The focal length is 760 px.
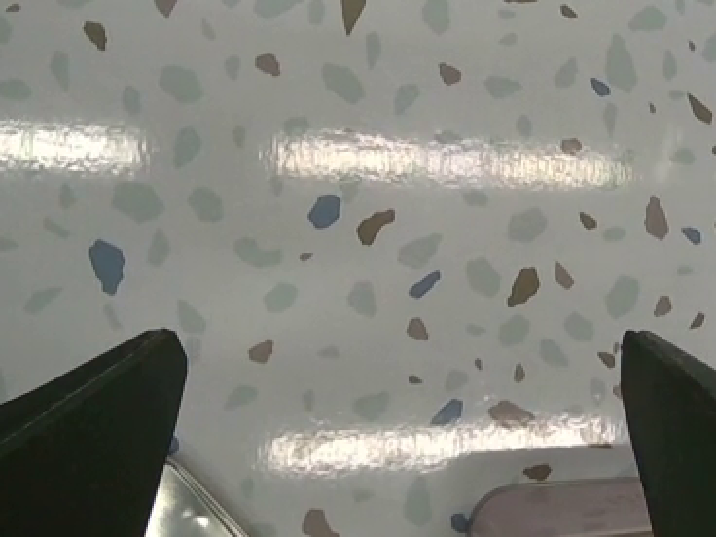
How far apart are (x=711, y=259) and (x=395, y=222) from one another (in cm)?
15.8

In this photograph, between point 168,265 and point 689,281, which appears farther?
point 689,281

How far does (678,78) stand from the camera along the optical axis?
34.6cm

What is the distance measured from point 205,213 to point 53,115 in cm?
6.9

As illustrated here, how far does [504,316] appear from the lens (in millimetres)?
338

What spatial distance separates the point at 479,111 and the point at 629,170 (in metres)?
0.08

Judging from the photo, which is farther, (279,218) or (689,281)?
(689,281)

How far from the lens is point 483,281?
13.23 inches

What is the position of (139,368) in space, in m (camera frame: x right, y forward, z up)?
(-0.036, 0.131, -0.016)

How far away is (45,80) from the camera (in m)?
0.30

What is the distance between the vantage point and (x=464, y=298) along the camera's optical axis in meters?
0.34

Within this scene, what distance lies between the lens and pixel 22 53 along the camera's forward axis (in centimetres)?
30.3

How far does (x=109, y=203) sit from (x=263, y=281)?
68 mm

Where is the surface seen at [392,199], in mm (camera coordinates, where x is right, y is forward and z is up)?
(15, 328, 30)

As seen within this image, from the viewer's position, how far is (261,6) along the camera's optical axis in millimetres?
315

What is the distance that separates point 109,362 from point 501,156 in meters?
0.24

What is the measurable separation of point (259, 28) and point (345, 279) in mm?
111

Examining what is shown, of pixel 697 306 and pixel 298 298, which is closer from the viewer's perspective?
pixel 298 298

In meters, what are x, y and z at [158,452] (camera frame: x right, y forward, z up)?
(-0.035, 0.141, -0.032)

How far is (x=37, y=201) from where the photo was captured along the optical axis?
1.006ft

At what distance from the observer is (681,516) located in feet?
0.37
